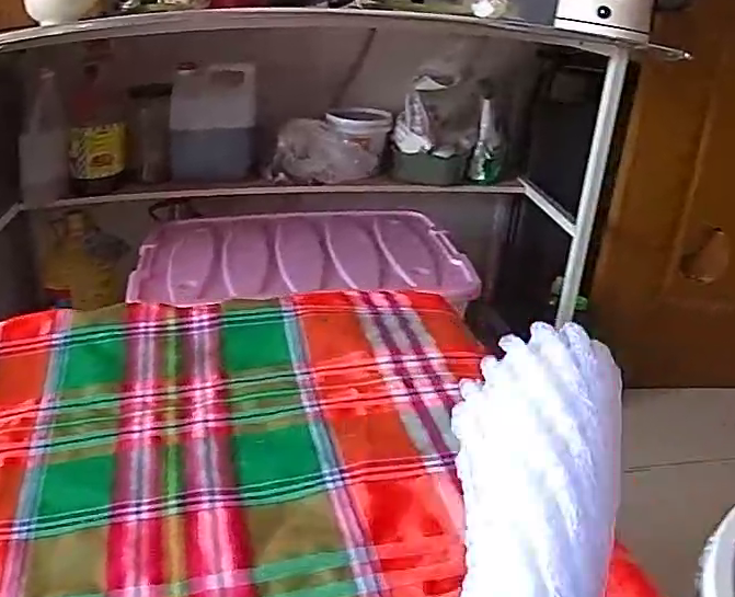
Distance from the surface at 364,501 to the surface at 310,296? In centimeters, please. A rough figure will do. Straight line: 20 cm.
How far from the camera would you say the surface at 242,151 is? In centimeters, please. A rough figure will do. The camera is 121 cm from the surface at 242,151.
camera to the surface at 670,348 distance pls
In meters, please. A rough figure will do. It's 1.32 m away.
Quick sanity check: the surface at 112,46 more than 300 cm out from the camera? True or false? False
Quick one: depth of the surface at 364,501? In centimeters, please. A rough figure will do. About 31 cm.
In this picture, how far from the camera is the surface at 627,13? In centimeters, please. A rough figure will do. About 88 cm.
